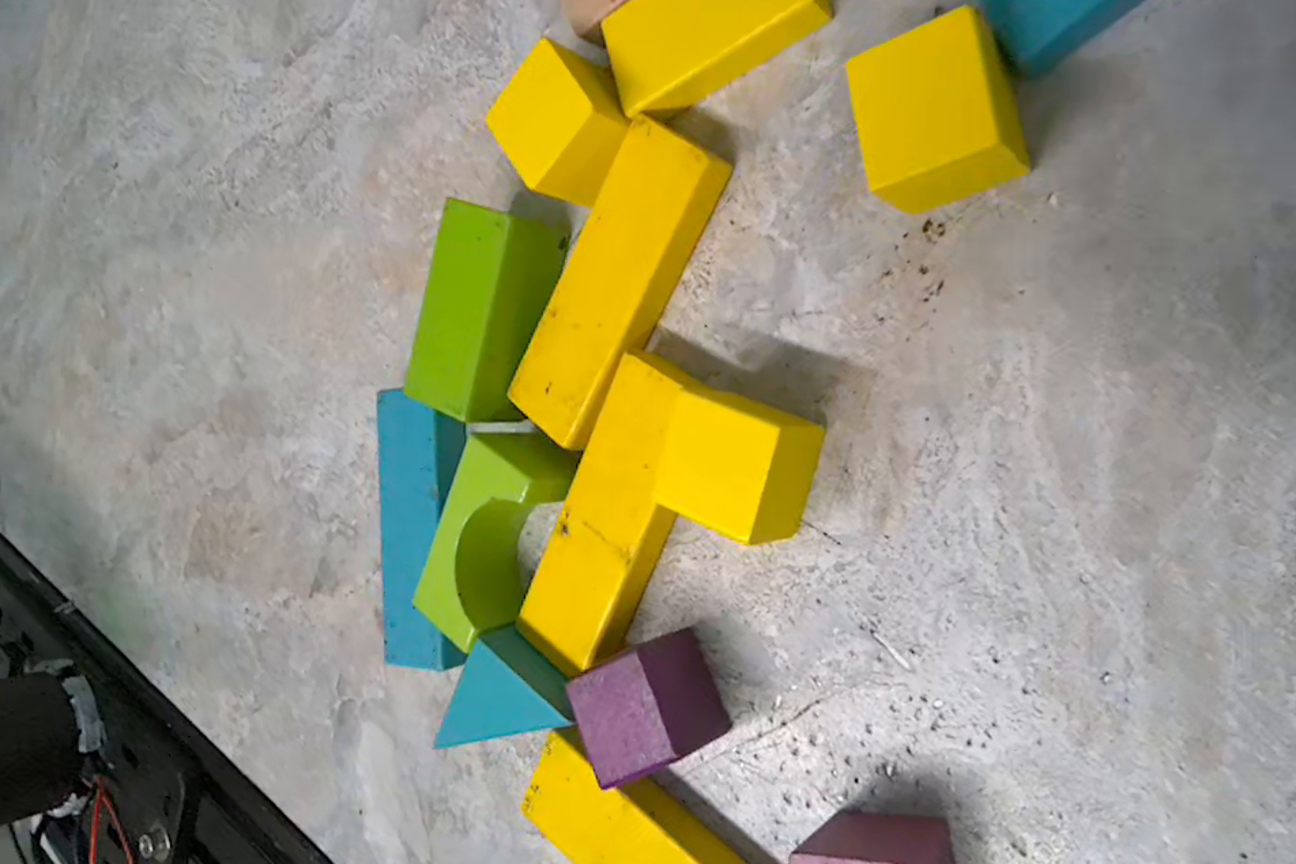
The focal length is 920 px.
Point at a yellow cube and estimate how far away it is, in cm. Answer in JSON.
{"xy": [556, 121], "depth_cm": 26.5}
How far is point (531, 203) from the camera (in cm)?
30.2
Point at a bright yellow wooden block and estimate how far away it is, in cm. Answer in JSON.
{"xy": [628, 836], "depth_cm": 26.2}
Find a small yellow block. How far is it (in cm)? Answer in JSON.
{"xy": [937, 110], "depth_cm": 20.5}
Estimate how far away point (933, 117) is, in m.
0.205
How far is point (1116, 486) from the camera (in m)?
0.209
